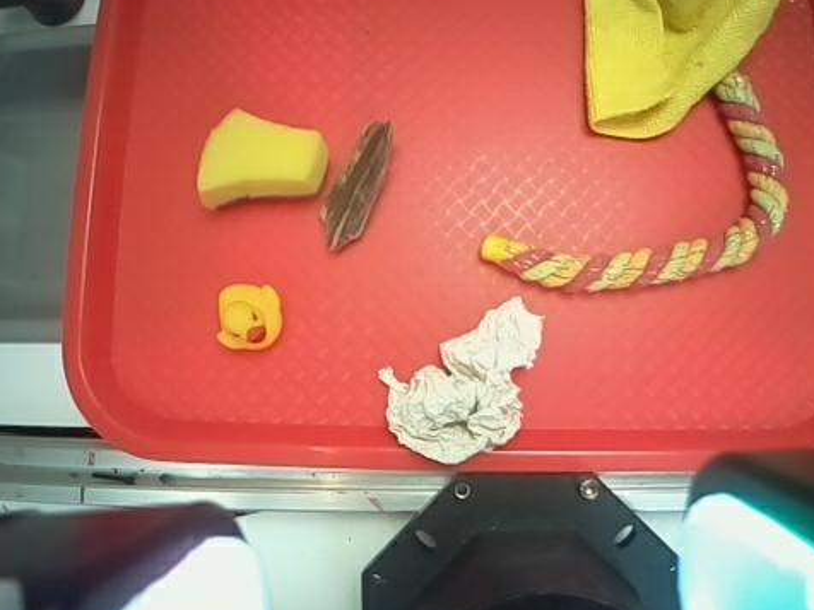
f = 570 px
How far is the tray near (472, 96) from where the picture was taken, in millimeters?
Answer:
Around 296 mm.
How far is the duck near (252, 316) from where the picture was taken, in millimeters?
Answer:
Around 274 mm.
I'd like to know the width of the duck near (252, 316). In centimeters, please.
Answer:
Around 3.0 cm across.
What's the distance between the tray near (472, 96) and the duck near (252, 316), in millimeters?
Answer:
I get 160 mm.
